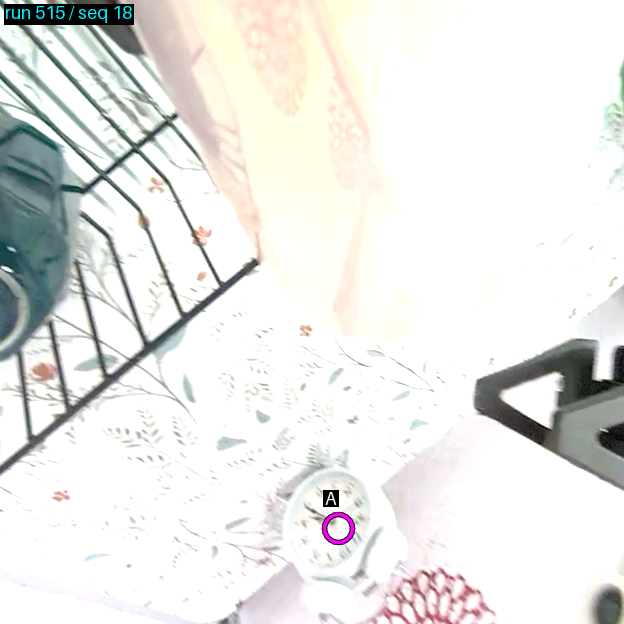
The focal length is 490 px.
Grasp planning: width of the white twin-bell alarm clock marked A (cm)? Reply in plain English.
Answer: 11.3 centimeters
